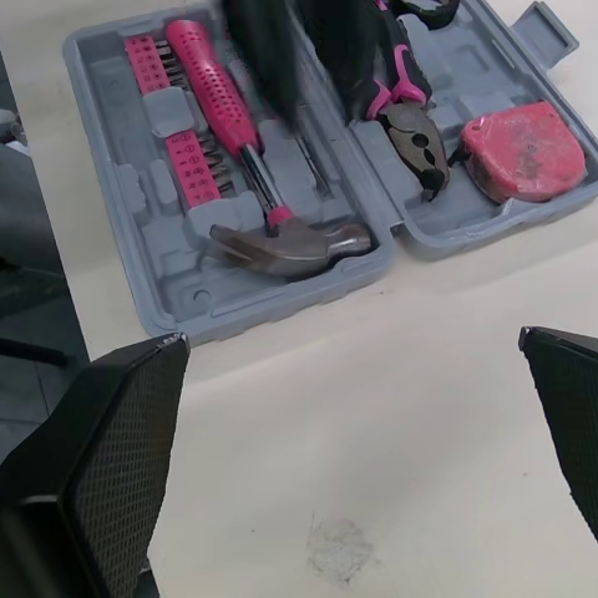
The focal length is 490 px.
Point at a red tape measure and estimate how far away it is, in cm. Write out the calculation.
Pixel: (523, 148)
Opposite edges: (468, 172), (577, 140)
Apparent size = sqrt((577 - 468)^2 + (172 - 140)^2) = 114 px
Real size ≈ 5.9 cm
Distance from the camera = focal length * real size / apparent size = 490 * 5.9 / 114 = 25.4 cm
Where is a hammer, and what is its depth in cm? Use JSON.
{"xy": [282, 243], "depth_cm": 22.0}
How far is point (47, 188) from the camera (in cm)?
26.0
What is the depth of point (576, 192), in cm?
24.6
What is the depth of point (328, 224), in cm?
24.6
